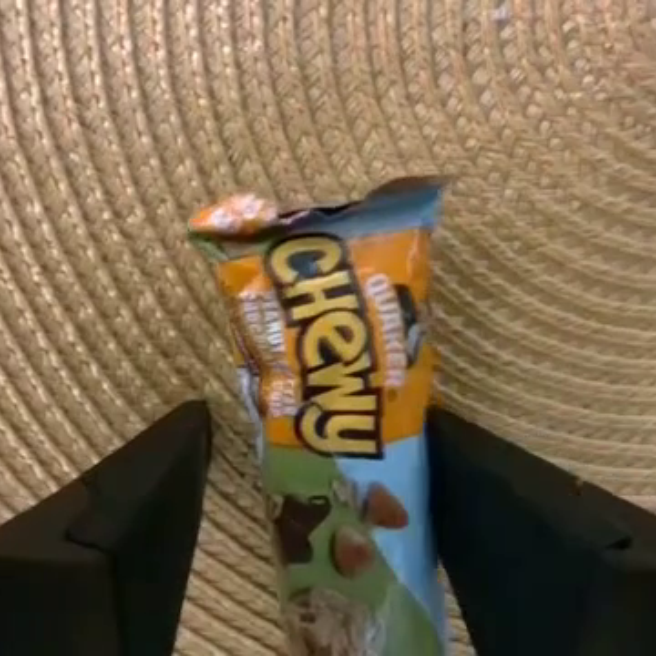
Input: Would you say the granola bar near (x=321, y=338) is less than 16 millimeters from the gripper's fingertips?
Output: no
